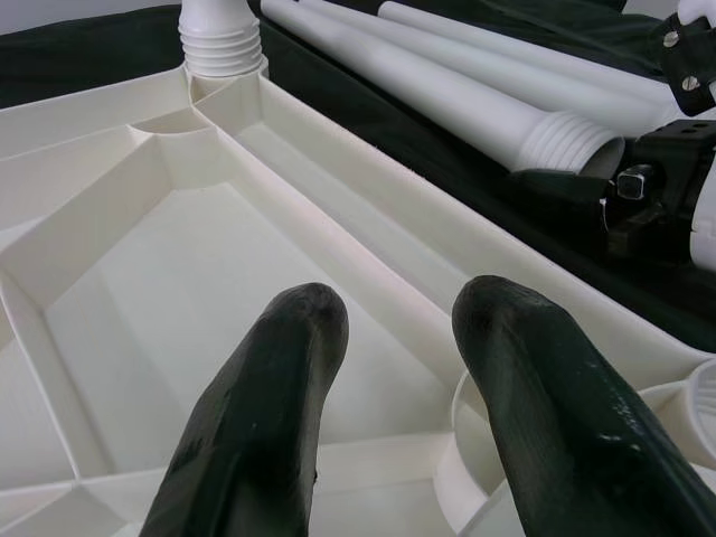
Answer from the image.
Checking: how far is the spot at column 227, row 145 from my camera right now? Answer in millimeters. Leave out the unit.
243

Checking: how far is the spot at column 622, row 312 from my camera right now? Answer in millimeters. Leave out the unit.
154

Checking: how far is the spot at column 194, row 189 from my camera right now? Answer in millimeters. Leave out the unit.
264

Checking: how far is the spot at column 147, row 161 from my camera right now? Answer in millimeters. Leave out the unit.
239

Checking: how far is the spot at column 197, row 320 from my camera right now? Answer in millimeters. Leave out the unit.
203

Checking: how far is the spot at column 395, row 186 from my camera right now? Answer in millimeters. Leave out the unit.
228

